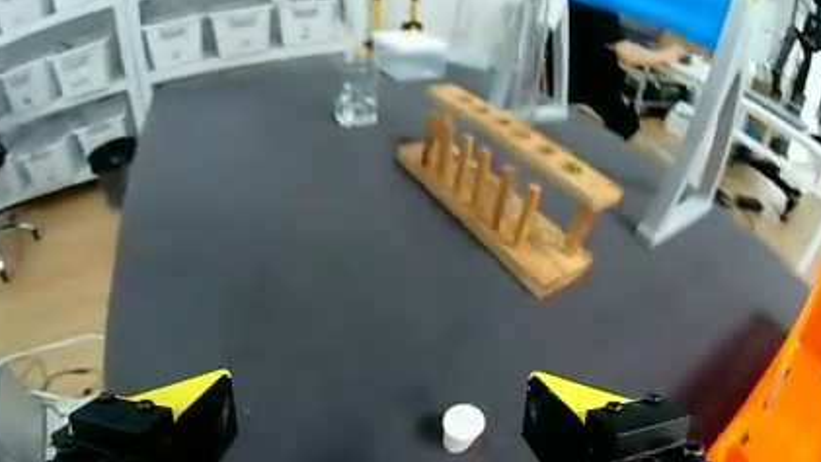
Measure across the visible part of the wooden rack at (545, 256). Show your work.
Real size ≈ 10.5 cm
Opposite edges: (472, 233), (539, 134)
Apparent size = √((539 − 472)² + (233 − 134)²) = 120 px
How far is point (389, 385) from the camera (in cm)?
24.4
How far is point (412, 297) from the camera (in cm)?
30.4
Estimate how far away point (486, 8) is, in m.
2.577
